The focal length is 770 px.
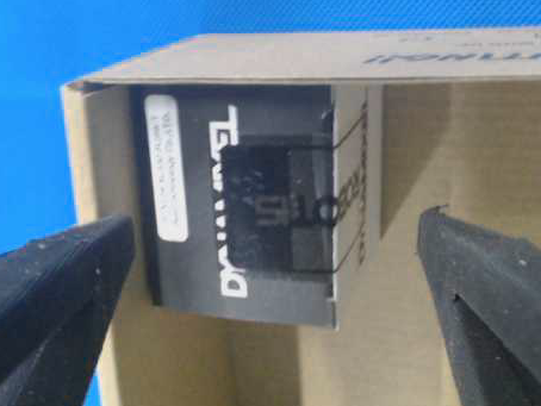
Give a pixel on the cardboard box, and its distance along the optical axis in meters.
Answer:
[398, 330], 0.229 meters

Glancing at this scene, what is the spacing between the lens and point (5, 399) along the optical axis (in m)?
0.121

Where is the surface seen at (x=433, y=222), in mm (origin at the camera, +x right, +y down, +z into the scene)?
(30, 4, 144)

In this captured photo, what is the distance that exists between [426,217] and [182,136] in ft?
0.186

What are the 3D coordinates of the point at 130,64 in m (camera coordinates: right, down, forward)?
(-0.032, -0.031, 0.175)

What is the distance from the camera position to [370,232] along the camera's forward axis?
204 mm

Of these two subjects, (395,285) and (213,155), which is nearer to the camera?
(213,155)

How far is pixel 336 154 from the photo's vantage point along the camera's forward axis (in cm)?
16.2

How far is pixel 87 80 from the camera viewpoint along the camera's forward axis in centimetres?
15.9

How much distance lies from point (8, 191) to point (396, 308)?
134mm

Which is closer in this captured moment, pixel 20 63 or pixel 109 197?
pixel 109 197

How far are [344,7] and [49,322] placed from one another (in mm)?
126

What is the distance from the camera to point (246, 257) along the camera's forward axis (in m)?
0.175

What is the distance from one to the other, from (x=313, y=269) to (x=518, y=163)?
0.222ft

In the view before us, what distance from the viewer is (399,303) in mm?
226

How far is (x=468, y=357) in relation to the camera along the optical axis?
0.418 feet

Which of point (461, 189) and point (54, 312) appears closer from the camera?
point (54, 312)

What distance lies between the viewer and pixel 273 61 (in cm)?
16.6

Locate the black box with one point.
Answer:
(244, 206)
